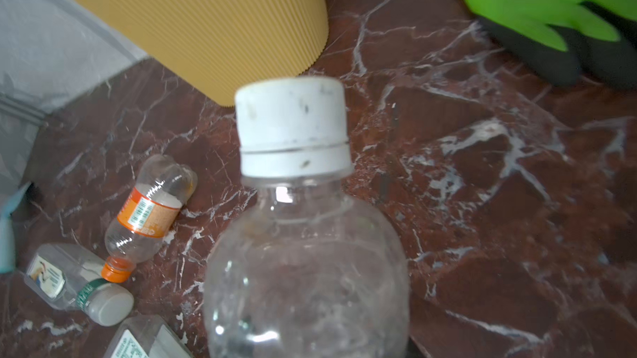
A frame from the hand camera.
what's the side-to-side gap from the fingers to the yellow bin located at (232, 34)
left: 7.9 cm
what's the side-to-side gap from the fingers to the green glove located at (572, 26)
right: 20.5 cm
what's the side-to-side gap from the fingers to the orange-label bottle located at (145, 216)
left: 19.7 cm
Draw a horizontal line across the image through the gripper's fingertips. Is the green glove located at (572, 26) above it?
yes
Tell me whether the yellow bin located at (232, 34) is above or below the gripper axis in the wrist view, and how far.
up: 11.4 cm
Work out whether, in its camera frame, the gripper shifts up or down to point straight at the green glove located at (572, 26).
up
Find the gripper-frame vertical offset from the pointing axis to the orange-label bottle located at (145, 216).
down: 6.3 cm
